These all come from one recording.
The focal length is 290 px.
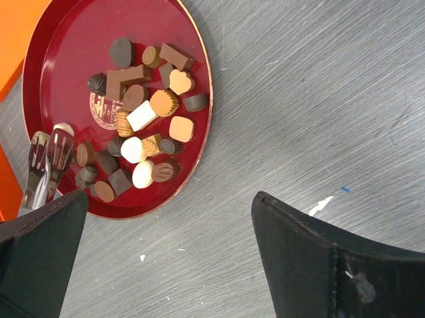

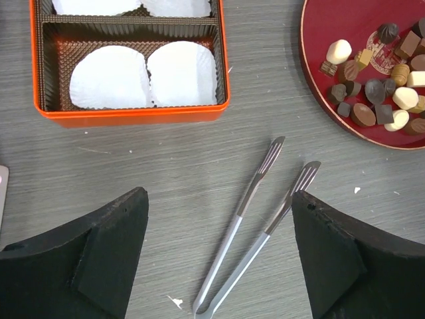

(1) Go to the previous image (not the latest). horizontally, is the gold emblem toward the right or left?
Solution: left
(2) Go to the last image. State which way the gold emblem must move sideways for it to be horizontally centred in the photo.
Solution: left
